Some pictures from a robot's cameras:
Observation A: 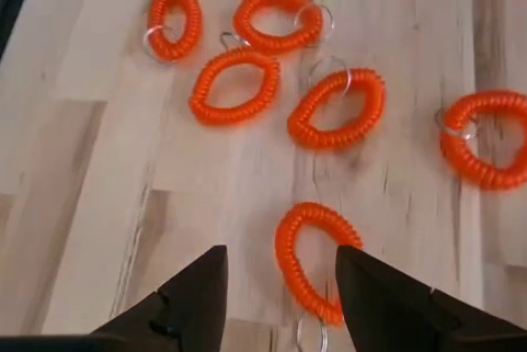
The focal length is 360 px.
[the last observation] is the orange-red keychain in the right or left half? right
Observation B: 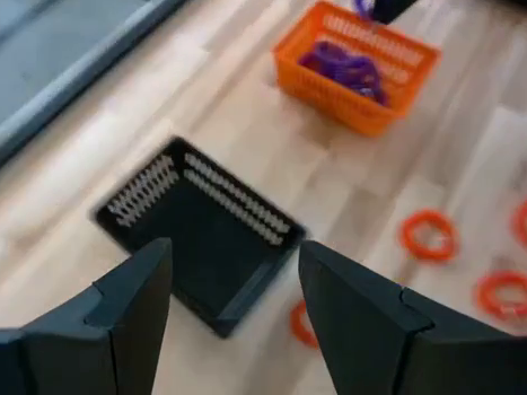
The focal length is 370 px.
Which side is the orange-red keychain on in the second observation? right
